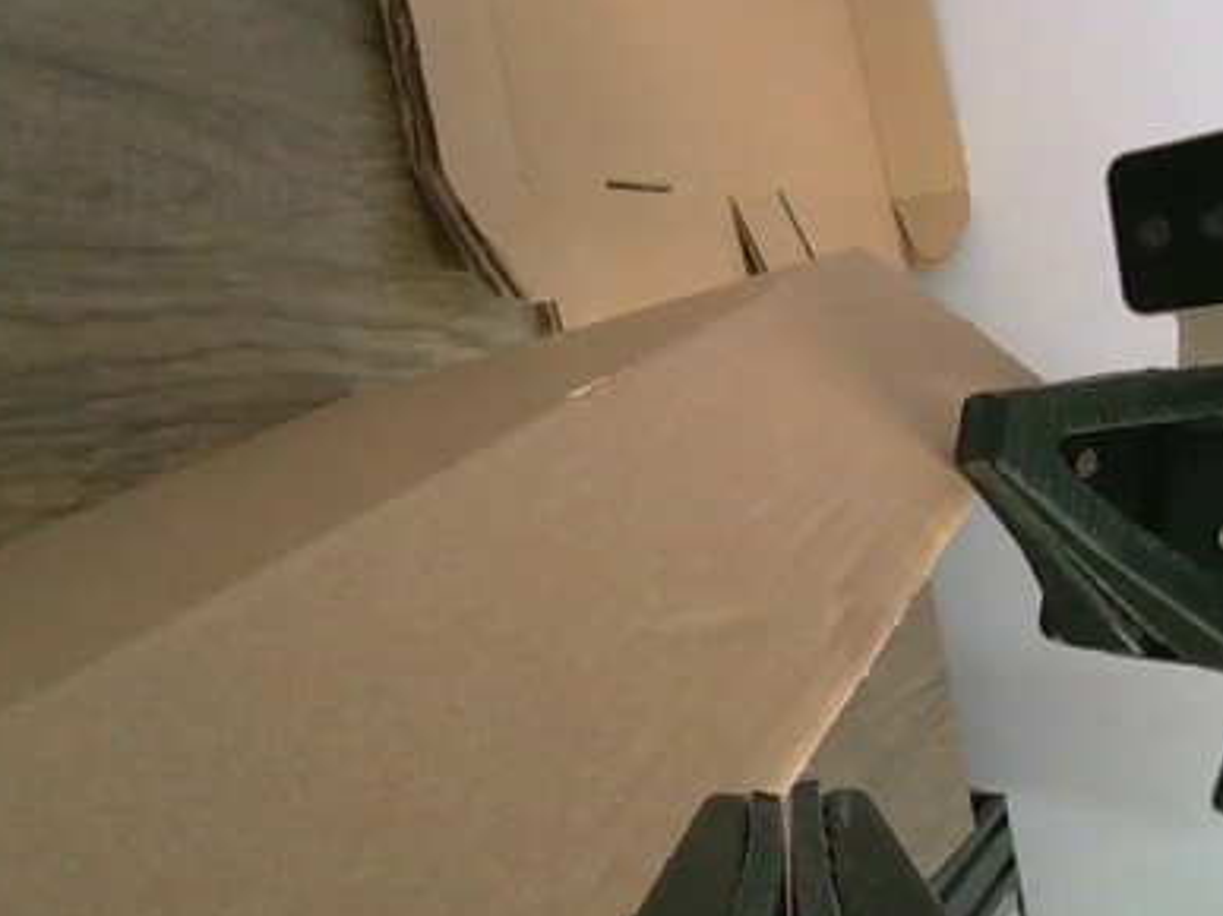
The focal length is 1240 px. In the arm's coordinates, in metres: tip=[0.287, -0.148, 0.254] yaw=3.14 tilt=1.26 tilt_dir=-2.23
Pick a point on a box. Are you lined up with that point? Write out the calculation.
Box: at (336, 737)
Spot straight below the gripper: (389, 877)
Error right in the image ≈ 0.000 m
Error up in the image ≈ 0.014 m
Image right, in the arm's axes = (cos(yaw), sin(yaw)) = (cos(3.14), sin(3.14)) = (-1.000, 0.002)
Image up, in the arm's axes = (-sin(yaw), cos(yaw)) = (-0.002, -1.000)
Move = error right × image right + error up × image up = 0.000 × (-1.000, 0.002) + 0.014 × (-0.002, -1.000) = (0.000, -0.014) m
Goal = tip + move = (0.287, -0.148) + (0.000, -0.014) = (0.287, -0.162) m
Distance to move = √(0.000² + (-0.014)²) = 0.014 m
Lined up (within 0.02 m)? 0.014 < 0.02, so yes
